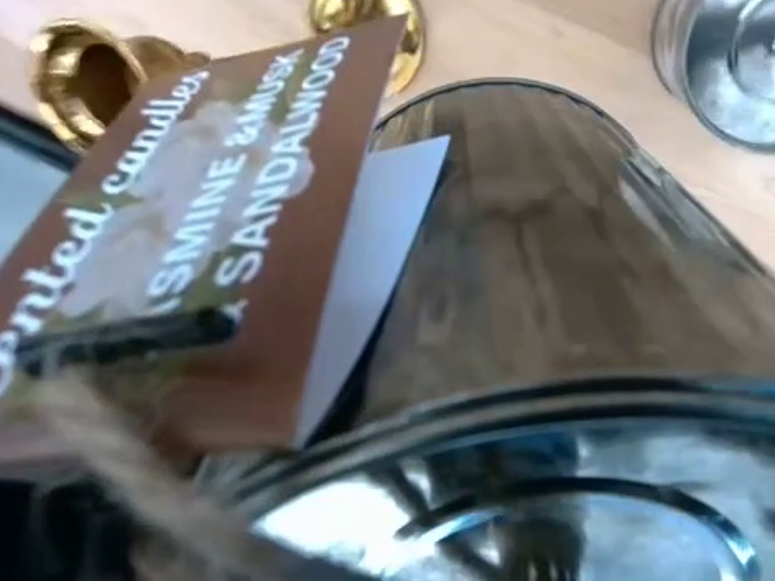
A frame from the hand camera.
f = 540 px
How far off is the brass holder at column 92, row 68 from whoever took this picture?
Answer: 12.8 centimeters
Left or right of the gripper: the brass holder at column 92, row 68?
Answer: left
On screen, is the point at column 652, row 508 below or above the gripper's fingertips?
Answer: below
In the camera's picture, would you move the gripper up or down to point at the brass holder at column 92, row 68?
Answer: up
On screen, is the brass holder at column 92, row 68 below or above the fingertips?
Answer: above
